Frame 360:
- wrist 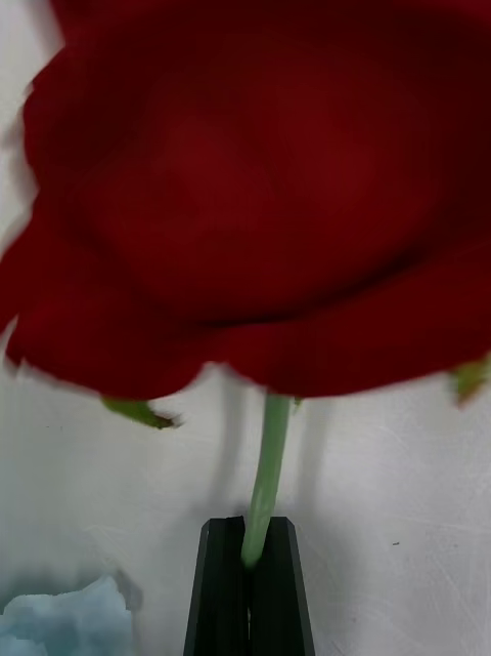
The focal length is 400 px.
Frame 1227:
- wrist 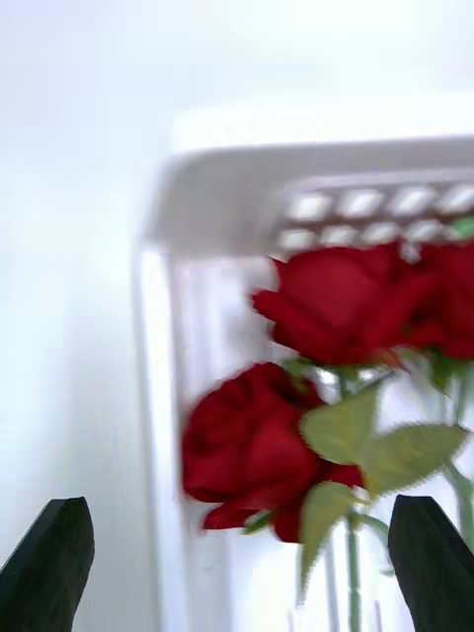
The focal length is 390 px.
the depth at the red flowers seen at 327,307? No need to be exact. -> From the viewpoint of this photo, the red flowers seen at 327,307 is 19 centimeters away.
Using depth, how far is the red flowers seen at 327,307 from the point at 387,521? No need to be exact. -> The estimated distance from the point at 387,521 to the red flowers seen at 327,307 is 15 centimeters.
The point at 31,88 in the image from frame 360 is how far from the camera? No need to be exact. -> The range from the camera to the point at 31,88 in the image from frame 360 is 9 centimeters.
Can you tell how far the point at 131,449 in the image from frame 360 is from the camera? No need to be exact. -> Looking through the camera, the point at 131,449 in the image from frame 360 is about 11 centimeters away.
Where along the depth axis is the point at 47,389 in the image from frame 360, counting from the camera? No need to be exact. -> The point at 47,389 in the image from frame 360 sits 11 centimeters from the camera.
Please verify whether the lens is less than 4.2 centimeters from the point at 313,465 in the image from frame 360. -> No
